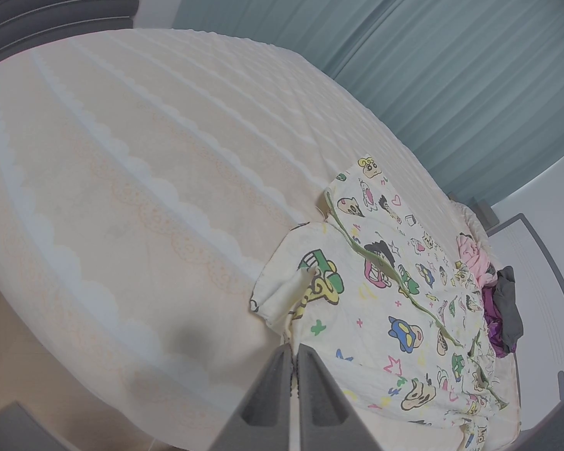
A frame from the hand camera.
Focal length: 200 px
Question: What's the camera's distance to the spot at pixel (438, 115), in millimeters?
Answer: 1086 mm

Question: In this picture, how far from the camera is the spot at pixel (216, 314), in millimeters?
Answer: 105 mm

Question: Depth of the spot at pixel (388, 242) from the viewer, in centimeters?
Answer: 25.2 cm

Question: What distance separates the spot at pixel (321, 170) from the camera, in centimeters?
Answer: 26.6 cm

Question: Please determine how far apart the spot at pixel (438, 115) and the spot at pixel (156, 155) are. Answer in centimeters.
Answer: 169.3 cm

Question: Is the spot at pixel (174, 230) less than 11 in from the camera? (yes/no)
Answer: Yes

